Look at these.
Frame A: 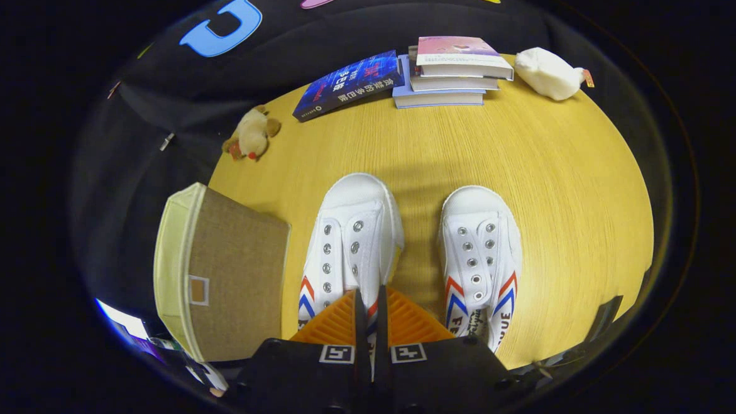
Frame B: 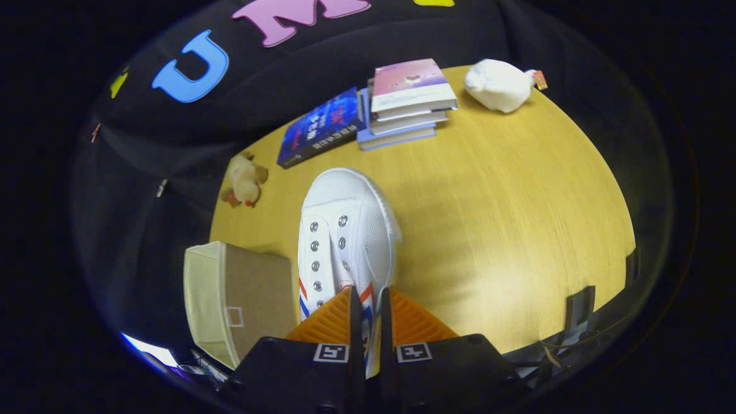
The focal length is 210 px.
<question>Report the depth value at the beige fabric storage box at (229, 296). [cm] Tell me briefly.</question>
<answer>Close to 22.5 centimeters.</answer>
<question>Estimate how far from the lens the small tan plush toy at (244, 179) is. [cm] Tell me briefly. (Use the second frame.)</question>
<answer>It's 53.3 centimeters away.</answer>
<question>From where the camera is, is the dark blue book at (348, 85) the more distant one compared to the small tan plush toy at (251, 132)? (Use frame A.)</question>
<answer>No</answer>
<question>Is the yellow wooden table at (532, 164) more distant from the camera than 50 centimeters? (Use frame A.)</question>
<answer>No</answer>
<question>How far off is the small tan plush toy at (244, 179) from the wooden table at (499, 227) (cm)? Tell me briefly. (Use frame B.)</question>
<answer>63.6 centimeters or so.</answer>
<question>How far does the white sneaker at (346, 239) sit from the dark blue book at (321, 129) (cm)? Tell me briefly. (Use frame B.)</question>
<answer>About 40.1 centimeters.</answer>
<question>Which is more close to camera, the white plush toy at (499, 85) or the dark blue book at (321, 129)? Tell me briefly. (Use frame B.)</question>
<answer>Pretty sure it's the white plush toy.</answer>
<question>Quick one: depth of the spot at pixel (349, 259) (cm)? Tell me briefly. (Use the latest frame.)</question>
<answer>I'd estimate 14.1 centimeters.</answer>
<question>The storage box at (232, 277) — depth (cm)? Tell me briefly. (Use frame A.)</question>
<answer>The camera is 20.5 centimeters from the storage box at (232, 277).</answer>
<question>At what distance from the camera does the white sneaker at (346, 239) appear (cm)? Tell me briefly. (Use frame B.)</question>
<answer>I'd say 14.6 centimeters.</answer>
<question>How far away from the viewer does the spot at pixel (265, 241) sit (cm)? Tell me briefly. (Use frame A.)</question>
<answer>The depth is 27.4 centimeters.</answer>
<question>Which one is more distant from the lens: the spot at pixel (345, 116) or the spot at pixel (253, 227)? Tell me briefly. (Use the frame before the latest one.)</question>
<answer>The spot at pixel (345, 116) sits farther back.</answer>
